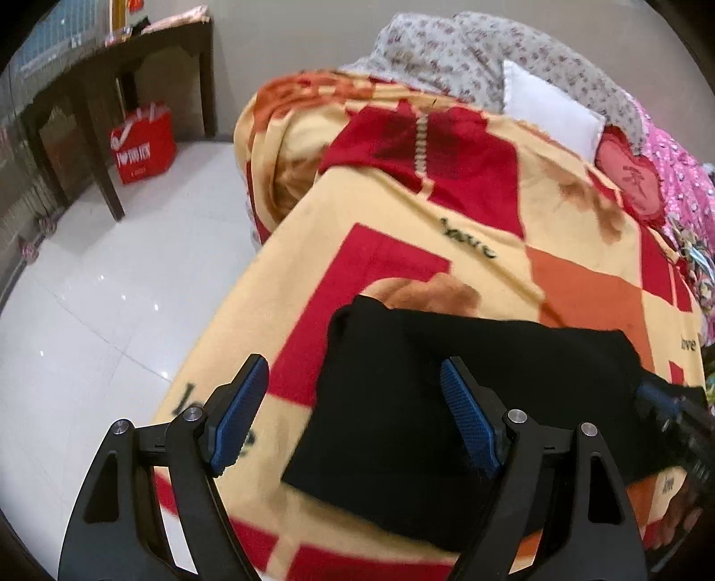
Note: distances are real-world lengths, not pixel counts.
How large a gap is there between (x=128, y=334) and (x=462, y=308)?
90.7 centimetres

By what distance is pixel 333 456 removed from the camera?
0.109 meters

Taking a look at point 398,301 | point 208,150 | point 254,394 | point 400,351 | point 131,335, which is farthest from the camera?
point 208,150

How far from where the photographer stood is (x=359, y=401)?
122 millimetres

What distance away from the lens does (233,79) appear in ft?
3.334

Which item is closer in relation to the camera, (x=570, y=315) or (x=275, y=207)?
(x=570, y=315)

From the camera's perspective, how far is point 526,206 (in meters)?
0.269

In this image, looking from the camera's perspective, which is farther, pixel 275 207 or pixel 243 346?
pixel 275 207

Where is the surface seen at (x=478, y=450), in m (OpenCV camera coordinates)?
(0.038, 0.048, 0.068)

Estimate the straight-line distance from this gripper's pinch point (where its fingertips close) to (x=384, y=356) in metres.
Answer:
0.016

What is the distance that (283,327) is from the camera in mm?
171

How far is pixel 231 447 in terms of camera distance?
0.219 ft

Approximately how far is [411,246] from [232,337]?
0.155 meters

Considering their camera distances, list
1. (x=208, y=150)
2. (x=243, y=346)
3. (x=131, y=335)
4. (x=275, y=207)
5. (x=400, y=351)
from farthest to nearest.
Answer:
(x=208, y=150)
(x=131, y=335)
(x=275, y=207)
(x=243, y=346)
(x=400, y=351)

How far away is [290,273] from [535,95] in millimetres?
879

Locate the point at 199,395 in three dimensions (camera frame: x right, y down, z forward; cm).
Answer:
(-9.2, 6.1, 13.8)

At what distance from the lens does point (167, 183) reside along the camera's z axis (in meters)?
1.032

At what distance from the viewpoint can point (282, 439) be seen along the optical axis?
132 millimetres

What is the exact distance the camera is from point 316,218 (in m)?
0.230

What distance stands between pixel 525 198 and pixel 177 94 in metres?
1.798

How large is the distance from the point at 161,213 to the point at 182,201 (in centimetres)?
11.1

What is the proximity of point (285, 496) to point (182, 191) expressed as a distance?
1.293 m

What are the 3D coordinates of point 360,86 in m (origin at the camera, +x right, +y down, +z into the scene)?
(0.014, -0.429, 0.455)

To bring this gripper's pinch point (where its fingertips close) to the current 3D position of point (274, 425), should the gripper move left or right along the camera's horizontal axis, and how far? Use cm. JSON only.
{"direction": "left", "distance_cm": 4.4}

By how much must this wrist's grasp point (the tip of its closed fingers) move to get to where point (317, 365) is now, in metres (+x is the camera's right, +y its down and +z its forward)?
(-0.022, 0.009, 0.030)

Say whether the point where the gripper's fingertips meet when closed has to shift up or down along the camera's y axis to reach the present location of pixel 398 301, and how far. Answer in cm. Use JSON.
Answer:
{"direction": "up", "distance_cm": 2.9}

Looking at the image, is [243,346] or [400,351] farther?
[243,346]
